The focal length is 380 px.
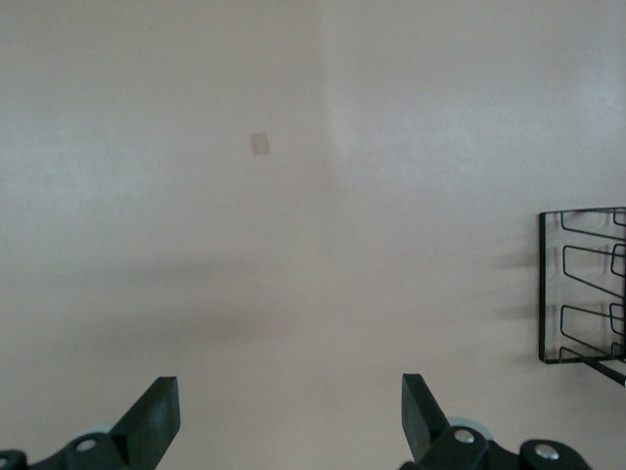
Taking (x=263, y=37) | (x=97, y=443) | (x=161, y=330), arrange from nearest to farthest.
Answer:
(x=97, y=443) → (x=263, y=37) → (x=161, y=330)

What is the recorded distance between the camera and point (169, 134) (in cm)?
52.6

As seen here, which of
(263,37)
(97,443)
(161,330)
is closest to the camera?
(97,443)

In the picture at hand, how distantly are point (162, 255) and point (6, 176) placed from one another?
0.24m

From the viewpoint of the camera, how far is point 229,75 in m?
0.52

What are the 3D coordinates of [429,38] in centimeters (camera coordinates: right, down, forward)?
(15.6, -27.5, 51.6)

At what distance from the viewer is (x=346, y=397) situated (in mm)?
570

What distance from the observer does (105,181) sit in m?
0.53

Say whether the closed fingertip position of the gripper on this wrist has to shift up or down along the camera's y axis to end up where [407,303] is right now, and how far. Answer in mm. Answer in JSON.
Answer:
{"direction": "down", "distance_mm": 31}

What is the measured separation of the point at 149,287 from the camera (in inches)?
21.63

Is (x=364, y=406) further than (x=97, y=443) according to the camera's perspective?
Yes

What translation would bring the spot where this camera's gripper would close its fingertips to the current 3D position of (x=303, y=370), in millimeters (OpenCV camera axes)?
(-8, 134, 401)

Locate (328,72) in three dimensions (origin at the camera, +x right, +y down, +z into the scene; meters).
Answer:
(0.017, -0.228, 0.519)

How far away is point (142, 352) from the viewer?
56.0 centimetres

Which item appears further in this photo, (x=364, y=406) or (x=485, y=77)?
(x=364, y=406)

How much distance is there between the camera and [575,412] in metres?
0.58

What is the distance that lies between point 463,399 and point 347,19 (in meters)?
0.58

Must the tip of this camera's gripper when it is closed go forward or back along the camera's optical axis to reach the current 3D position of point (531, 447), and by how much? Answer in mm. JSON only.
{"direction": "back", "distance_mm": 67}

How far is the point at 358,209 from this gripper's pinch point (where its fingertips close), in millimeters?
397

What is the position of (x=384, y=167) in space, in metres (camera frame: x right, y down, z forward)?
(0.097, -0.100, 0.534)

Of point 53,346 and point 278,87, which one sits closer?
point 278,87

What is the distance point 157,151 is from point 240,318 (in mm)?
265

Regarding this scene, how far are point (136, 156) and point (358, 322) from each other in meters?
0.40

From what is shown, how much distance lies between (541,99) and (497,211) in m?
0.17

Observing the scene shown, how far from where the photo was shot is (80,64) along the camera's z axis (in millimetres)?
514

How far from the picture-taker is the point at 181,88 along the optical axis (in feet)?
1.70

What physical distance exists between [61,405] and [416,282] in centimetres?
56.3
